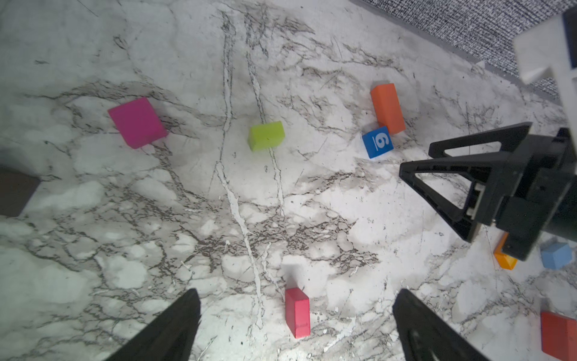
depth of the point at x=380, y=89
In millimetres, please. Approximately 259 mm.
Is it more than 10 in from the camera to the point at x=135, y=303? No
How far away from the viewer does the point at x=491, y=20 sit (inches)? Close to 12.8 in.
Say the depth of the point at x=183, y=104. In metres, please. That's 0.195 m.
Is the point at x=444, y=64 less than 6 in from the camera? No
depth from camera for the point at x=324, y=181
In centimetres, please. Approximately 23.6 cm.
